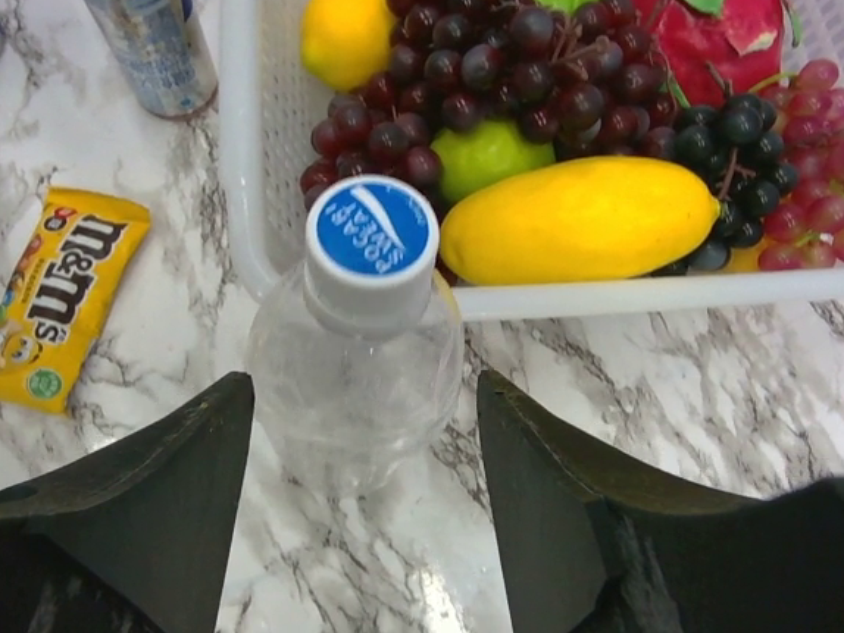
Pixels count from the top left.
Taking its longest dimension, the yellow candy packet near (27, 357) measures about 4.9 inches.
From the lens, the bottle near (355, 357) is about 5.7 inches away.
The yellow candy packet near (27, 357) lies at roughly 11.5 inches from the camera.
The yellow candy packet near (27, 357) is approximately 2.1 inches in width.
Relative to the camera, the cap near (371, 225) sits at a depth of 4.9 inches.
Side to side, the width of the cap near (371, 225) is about 1.1 inches.
